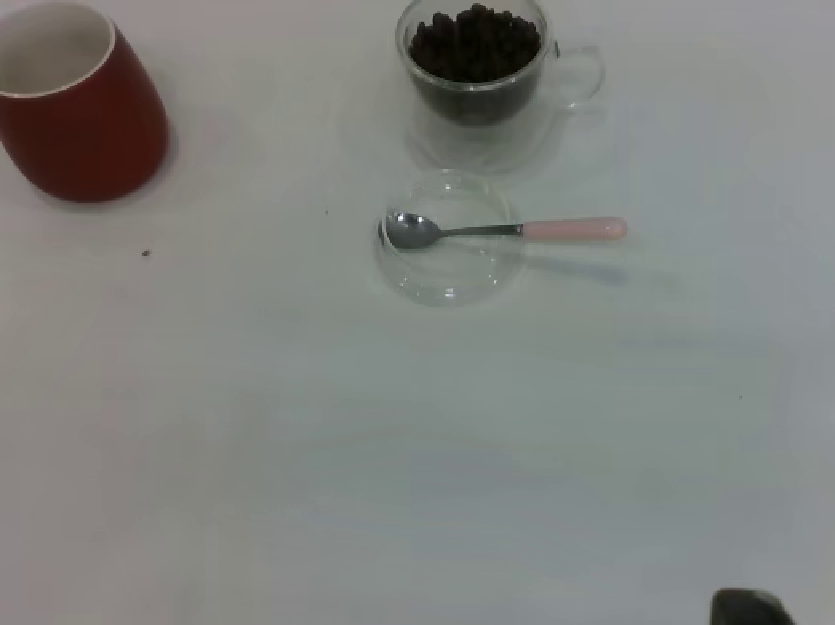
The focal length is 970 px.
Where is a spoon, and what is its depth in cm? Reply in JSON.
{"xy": [410, 232], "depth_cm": 57.6}
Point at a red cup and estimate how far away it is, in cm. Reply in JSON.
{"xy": [83, 119], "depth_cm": 53.4}
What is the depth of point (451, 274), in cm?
56.4
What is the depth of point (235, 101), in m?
0.634
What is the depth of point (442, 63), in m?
0.549
